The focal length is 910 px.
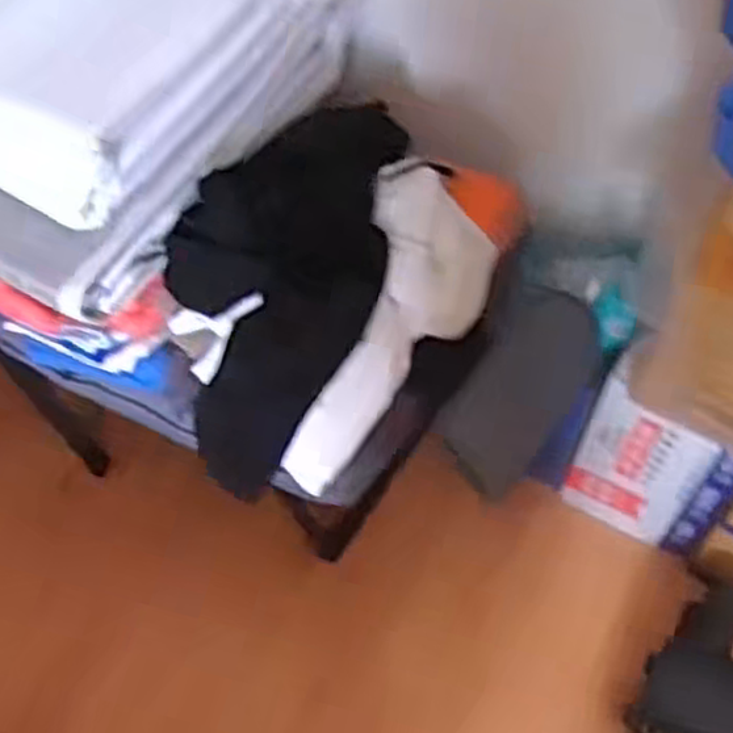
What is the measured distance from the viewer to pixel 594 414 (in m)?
1.302

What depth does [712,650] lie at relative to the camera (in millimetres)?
1231

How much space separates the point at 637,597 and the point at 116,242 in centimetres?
92.4

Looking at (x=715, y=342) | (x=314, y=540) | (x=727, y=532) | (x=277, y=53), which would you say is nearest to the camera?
(x=715, y=342)

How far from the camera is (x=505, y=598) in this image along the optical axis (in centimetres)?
127.2

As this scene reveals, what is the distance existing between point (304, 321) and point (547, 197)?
0.400 m

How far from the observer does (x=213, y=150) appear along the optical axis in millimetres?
1121

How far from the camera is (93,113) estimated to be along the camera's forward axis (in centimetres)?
109.4

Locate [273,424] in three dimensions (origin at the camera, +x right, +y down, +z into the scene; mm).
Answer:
(-110, 72, 1103)

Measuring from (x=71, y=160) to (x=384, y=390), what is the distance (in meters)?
0.447

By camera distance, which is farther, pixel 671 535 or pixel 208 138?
pixel 671 535

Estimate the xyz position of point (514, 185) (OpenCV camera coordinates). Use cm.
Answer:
(20.2, -24.3, 125.1)

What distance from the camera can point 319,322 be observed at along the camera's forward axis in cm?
109.7

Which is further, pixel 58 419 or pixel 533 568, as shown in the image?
pixel 58 419

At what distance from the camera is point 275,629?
1.366m

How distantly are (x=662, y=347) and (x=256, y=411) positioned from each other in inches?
19.88

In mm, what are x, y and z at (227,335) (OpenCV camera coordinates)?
(-160, -34, 1085)

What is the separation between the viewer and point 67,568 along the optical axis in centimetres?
148.1

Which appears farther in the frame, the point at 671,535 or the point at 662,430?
the point at 671,535

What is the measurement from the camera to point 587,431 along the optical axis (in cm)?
133.9

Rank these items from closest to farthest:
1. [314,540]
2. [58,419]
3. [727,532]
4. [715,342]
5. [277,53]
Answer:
[715,342] → [277,53] → [727,532] → [314,540] → [58,419]

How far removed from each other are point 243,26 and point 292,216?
22.2 cm

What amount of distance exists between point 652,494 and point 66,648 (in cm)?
94.0
